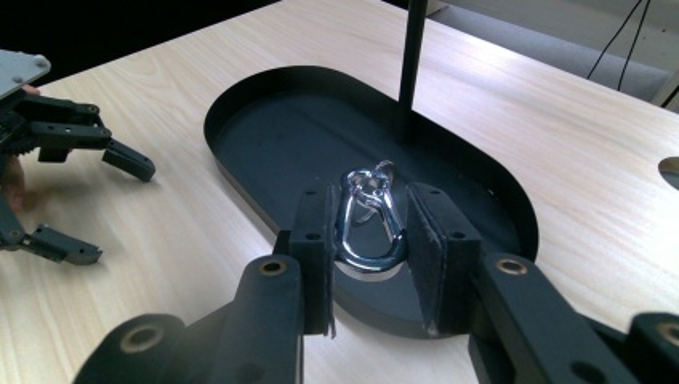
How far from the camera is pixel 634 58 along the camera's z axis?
1188 millimetres

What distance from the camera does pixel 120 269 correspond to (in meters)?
0.245

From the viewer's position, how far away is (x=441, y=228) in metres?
0.079

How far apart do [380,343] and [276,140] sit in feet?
0.663

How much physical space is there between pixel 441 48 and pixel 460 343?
0.358 metres

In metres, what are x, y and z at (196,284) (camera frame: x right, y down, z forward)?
(-0.097, 0.063, 0.236)

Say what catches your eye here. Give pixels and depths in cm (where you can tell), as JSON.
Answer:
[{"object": "clip", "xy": [369, 223]}, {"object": "tray", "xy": [495, 192], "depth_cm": 27.1}]

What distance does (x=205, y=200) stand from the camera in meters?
0.284

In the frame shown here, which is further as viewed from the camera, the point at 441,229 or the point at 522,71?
the point at 522,71

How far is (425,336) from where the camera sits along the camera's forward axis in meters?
0.201

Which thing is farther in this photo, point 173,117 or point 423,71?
point 423,71

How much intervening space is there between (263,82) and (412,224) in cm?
30.6

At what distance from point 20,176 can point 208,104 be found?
171 millimetres

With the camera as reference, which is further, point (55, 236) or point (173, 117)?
point (173, 117)

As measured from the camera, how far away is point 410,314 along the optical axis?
8.49 inches

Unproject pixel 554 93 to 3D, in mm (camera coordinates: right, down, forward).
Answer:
(229, -104, 367)

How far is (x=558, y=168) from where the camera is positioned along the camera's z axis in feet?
0.969

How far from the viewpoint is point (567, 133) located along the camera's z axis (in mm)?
324
